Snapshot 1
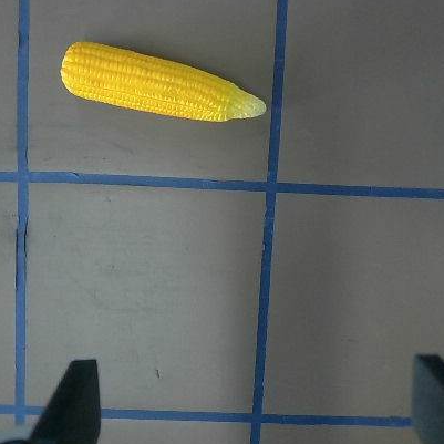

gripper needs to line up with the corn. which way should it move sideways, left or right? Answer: Left
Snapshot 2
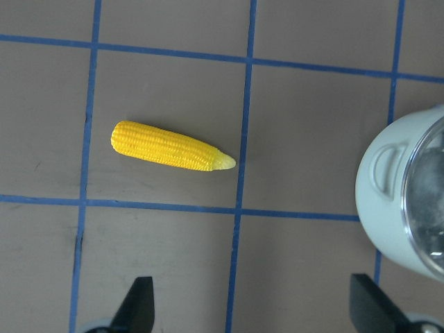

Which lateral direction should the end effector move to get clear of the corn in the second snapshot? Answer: Right
